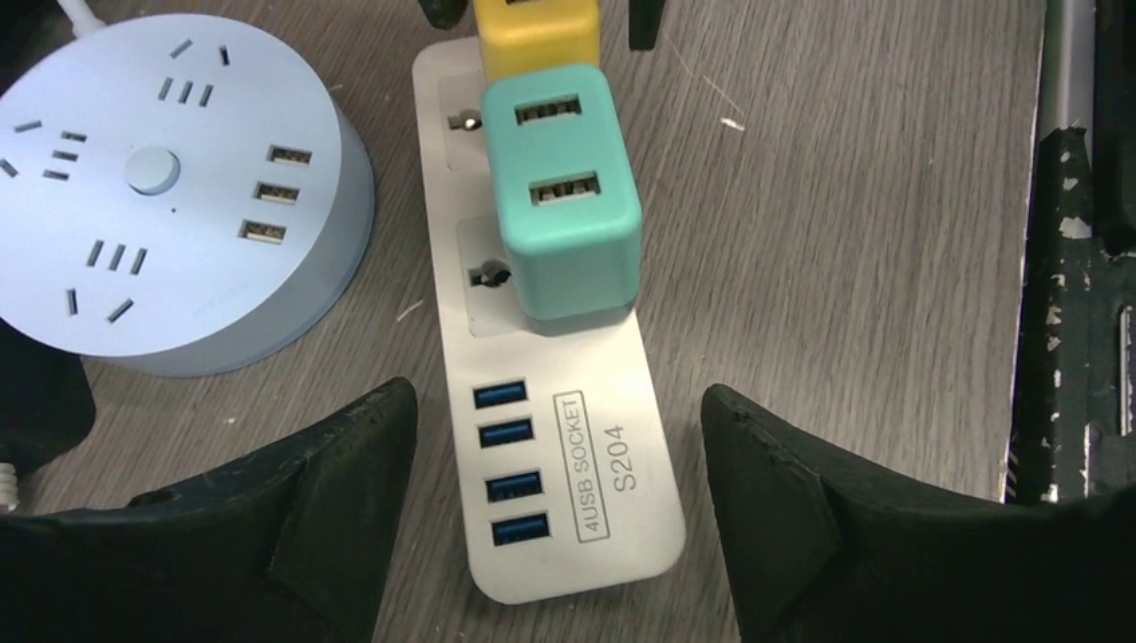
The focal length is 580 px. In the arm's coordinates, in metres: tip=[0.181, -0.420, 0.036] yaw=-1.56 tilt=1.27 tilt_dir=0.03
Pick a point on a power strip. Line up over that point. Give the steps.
Power strip: pixel (576, 469)
Going straight down, the gripper lands at: (558, 394)
Offset right in the image ~ 0.005 m
Offset up in the image ~ -0.021 m
Image right, in the arm's axes = (cos(yaw), sin(yaw)) = (cos(-1.56), sin(-1.56)) = (0.011, -1.000)
Image up, in the arm's axes = (-sin(yaw), cos(yaw)) = (1.000, 0.011)
Move = offset right * image right + offset up * image up = 0.005 * (0.011, -1.000) + (-0.021) * (1.000, 0.011) = (-0.021, -0.005) m
New position = tip + move = (0.181, -0.420) + (-0.021, -0.005) = (0.160, -0.425) m
Distance to move = sqrt((-0.021)**2 + (-0.005)**2) = 0.022 m
Lined up to begin with (within 0.02 m)? 0.022 >= 0.02, so no
